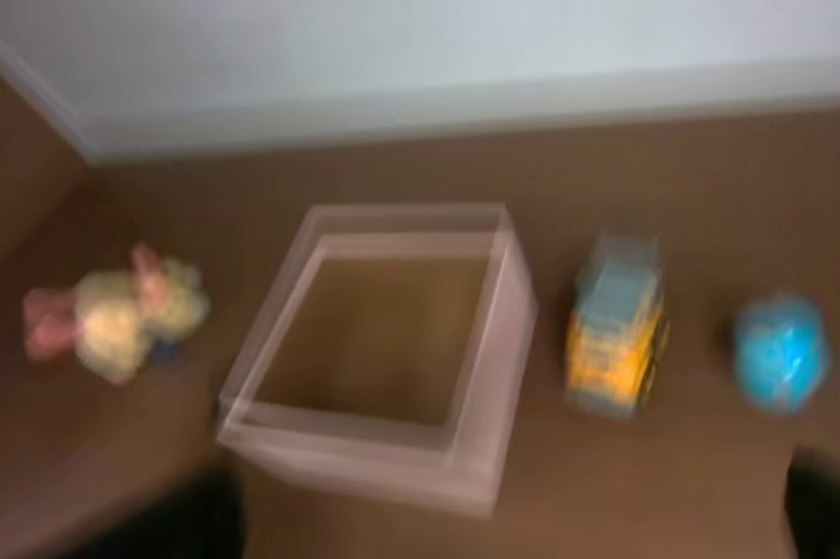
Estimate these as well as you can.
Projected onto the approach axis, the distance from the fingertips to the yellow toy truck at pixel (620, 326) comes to 27.0 centimetres.
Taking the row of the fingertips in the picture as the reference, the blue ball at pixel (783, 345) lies above it.
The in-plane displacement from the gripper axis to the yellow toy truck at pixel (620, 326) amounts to 8.5 centimetres to the right and 11.2 centimetres down.
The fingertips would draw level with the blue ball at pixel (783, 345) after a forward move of 24.0 centimetres.
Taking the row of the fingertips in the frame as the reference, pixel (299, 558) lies below it.
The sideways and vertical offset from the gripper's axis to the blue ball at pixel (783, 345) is 19.1 centimetres to the right and 11.0 centimetres down.
